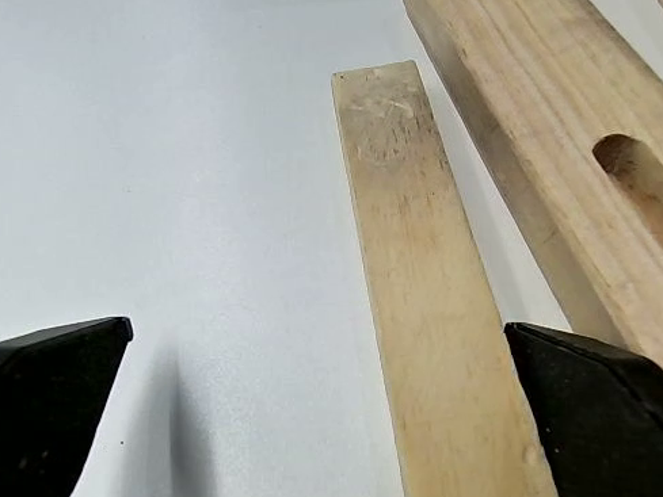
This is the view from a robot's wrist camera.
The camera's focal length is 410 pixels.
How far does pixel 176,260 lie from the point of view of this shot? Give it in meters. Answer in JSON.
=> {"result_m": 0.116}
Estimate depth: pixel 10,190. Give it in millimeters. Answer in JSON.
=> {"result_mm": 134}
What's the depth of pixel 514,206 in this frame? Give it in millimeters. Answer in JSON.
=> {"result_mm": 107}
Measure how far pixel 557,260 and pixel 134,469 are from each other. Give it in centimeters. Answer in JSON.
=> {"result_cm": 10.6}
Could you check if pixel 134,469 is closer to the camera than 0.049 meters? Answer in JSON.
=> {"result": false}
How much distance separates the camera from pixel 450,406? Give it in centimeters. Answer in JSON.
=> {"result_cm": 7.5}
